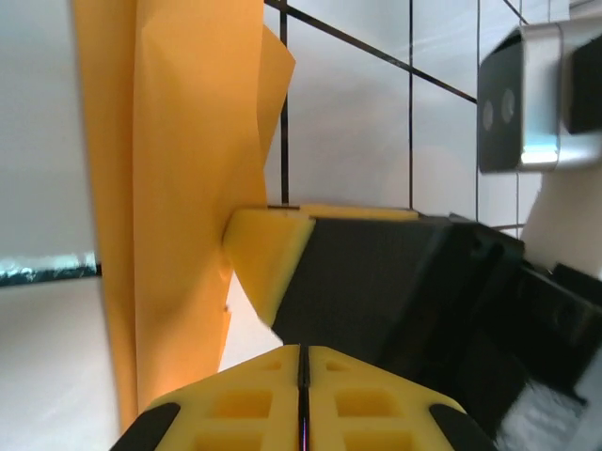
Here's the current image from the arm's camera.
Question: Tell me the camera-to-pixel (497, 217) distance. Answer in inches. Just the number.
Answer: 12.7

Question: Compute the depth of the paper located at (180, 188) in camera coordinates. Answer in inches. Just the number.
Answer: 4.7

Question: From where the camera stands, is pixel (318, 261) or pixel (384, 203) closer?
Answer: pixel (318, 261)

